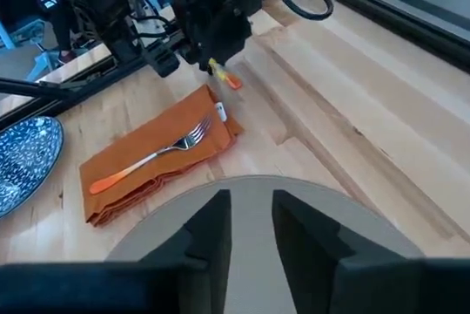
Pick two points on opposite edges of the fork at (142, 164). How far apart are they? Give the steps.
Actual span ≈ 17.9 cm
Edges: (93, 194), (208, 127)
Apparent span = √((208 − 93)² + (194 − 127)²) = 133 px
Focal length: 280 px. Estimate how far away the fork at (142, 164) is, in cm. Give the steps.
Depth = focal length × actual span / apparent span = 280 × 17.9 / 133 = 37.7 cm
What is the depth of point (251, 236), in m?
0.297
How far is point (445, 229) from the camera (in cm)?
24.5
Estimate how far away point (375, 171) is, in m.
0.294
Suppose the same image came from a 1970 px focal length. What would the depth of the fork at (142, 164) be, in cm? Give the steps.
Depth = focal length × actual span / apparent span = 1970 × 17.9 / 133 = 265.1 cm
